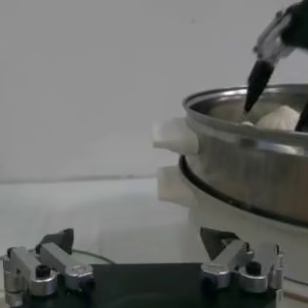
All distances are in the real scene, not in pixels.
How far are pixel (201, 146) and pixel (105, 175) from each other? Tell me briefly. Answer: Somewhere around 0.430 m.
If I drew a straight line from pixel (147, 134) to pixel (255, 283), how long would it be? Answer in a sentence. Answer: That's roughly 0.554 m.
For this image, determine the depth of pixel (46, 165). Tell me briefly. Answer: Depth: 0.690 m.
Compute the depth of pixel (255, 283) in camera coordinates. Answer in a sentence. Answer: The depth is 0.151 m.
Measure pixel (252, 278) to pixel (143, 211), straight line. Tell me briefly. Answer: About 0.431 m, straight-line.
